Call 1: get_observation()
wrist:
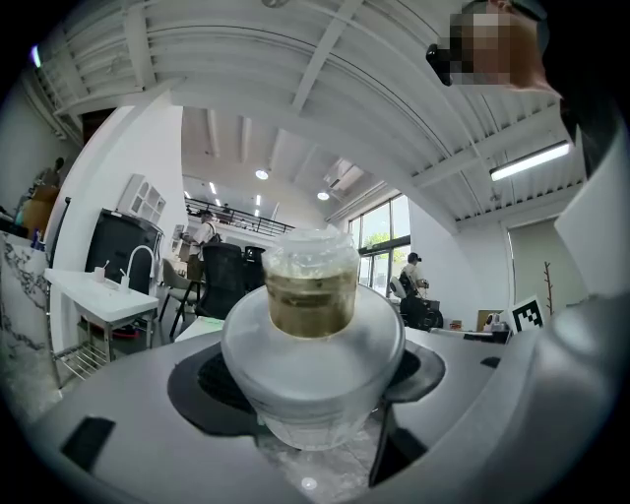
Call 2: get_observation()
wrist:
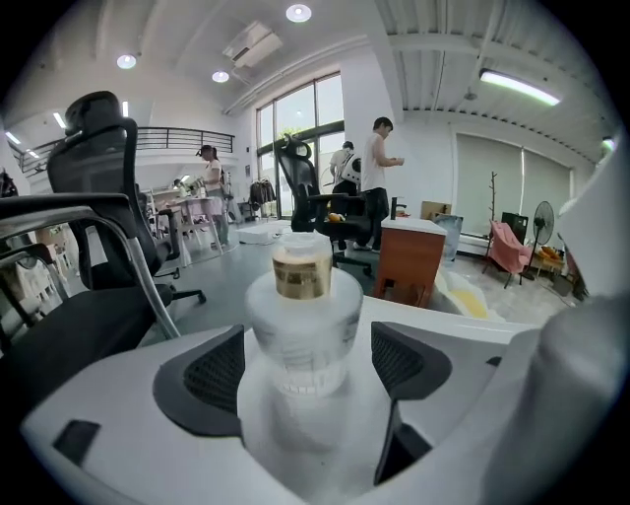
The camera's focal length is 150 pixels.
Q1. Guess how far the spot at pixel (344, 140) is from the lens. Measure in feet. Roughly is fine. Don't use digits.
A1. nine feet

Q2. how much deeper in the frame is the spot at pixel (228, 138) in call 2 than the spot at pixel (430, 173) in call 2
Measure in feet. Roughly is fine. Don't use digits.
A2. seven feet

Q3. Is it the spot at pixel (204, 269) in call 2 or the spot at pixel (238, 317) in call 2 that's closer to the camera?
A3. the spot at pixel (238, 317) in call 2

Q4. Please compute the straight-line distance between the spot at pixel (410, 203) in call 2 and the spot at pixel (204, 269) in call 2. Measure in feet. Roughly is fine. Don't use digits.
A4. twelve feet

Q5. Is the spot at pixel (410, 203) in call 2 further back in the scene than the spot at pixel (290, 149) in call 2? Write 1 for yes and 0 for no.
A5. 1

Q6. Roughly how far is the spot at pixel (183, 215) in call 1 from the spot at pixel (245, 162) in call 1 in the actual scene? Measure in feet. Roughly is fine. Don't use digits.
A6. fourteen feet

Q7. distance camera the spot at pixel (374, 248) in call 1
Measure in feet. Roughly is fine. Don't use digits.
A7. seventeen feet

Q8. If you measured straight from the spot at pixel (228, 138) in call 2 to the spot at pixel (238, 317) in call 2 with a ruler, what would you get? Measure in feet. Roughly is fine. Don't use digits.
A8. twenty-two feet

